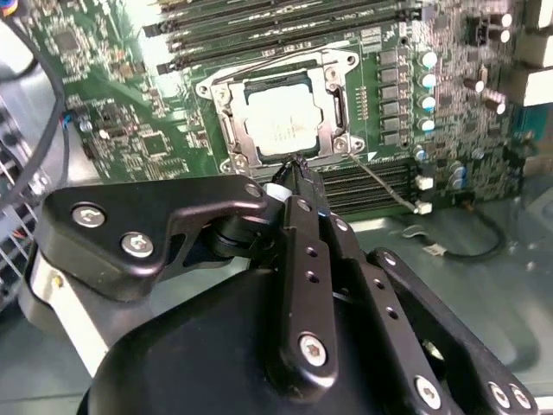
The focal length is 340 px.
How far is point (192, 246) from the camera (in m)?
0.109
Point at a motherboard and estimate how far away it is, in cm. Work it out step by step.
Position in the image: (185, 88)
Endpoints: (69, 109), (515, 109)
Size in pixels = 515 - 69 = 446 px
True size ≈ 29.6 cm
Distance = focal length × true size / size in pixels = 340 × 29.6 / 446 = 22.6 cm
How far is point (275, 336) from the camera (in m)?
0.068
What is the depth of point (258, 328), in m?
0.073
